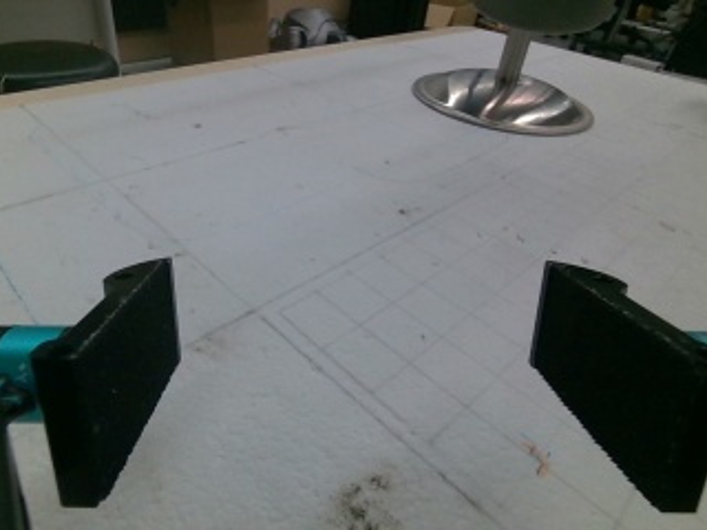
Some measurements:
(1) In this image, which is closer: pixel column 305, row 292 or pixel column 641, row 93?
Solution: pixel column 305, row 292
(2) Is pixel column 224, row 338 more distant from the camera than 40 centimetres?
Solution: no
(3) If I'm looking through this camera, how far away is pixel column 144, row 153?
Solution: 26.9 centimetres
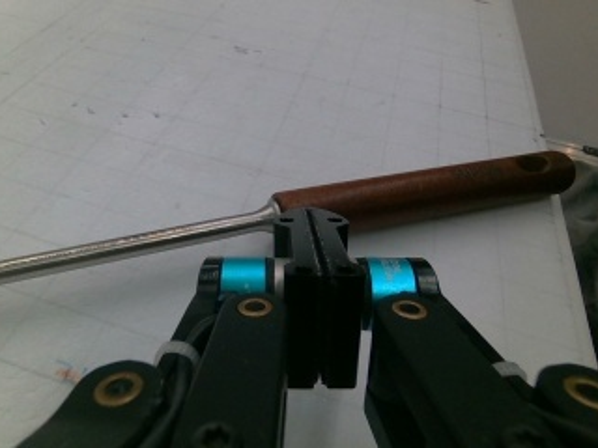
(4) In this image, which is closer: pixel column 86, row 161 or pixel column 432, row 159?
Solution: pixel column 86, row 161
(5) Is pixel column 83, row 273 more distant from the camera than 20 centimetres?
Solution: no
(6) If I'm looking through this camera, how far away is pixel column 187, row 236?
Solution: 12.8 centimetres
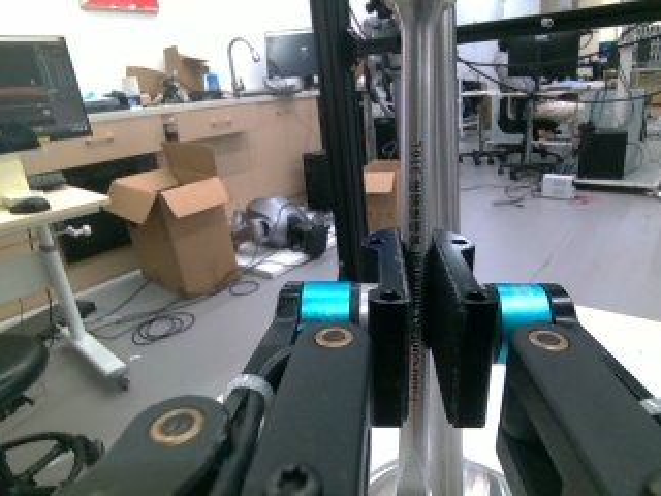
(7) In this image, which is closer: pixel column 131, row 323 or pixel column 54, row 106?
Solution: pixel column 54, row 106
(8) Is pixel column 255, row 203 more distant from the camera than 400 centimetres?
Solution: no
(9) If I'm looking through this camera, how far away is pixel column 158, row 397?
Solution: 147.1 centimetres
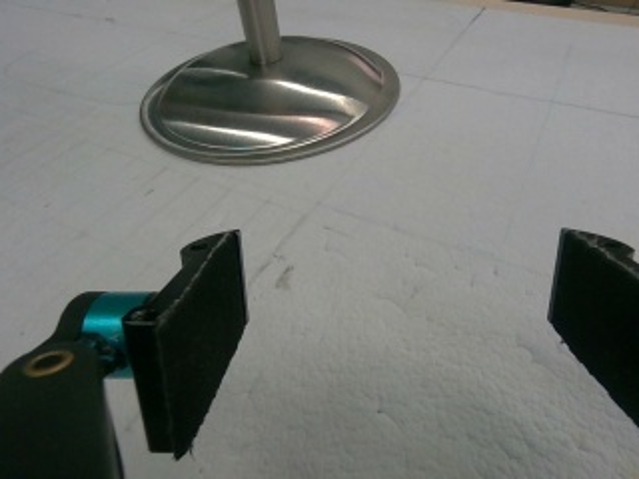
(10) In this image, which is closer: pixel column 206, row 218 or pixel column 134, row 414?
Solution: pixel column 134, row 414
(11) Is pixel column 220, row 404 more distant from the camera than 20 centimetres?
Solution: no
(12) If I'm looking through this camera, how far away is pixel column 482, row 240?
Solution: 15.7 centimetres
